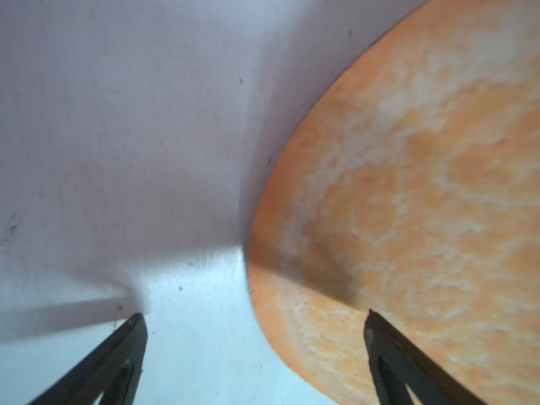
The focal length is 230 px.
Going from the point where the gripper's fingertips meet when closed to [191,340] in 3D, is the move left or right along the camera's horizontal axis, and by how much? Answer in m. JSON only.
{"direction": "left", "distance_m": 0.032}

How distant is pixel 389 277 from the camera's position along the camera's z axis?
111 mm

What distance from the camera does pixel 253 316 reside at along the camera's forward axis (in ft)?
0.404

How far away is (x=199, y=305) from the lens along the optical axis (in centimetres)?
10.8

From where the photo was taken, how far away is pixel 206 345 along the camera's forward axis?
117 mm

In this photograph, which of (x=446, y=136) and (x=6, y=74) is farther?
(x=446, y=136)

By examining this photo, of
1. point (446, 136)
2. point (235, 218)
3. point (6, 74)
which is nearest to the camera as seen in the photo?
point (6, 74)

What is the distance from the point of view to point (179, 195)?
8.8 cm

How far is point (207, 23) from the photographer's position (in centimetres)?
7.2

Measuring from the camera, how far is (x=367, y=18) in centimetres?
8.9

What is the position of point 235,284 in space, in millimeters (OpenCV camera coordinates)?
(-18, 38, 112)

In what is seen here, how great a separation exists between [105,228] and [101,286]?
0.080ft

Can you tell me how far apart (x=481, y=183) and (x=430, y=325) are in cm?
6.6

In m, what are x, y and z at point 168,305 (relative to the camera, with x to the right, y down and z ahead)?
(-0.047, 0.045, 0.102)

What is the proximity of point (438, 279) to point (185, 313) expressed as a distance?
0.116 m

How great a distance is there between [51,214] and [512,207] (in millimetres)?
162

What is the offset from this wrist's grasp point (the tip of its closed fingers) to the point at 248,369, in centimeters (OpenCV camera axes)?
(-0.5, 4.3, 3.9)

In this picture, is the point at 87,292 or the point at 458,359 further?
the point at 458,359

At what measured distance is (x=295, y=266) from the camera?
112mm

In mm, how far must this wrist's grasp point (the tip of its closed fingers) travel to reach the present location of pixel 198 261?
35

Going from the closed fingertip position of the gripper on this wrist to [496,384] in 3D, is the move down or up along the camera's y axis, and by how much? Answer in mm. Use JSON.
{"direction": "down", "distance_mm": 32}

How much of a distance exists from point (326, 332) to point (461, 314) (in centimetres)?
6.1

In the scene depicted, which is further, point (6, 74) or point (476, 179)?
point (476, 179)

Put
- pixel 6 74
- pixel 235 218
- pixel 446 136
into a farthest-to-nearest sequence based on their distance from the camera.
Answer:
pixel 235 218 > pixel 446 136 > pixel 6 74

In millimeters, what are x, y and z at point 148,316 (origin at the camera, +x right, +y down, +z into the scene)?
(-56, 49, 99)

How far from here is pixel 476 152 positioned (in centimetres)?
8.1

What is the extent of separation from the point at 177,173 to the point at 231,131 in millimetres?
26
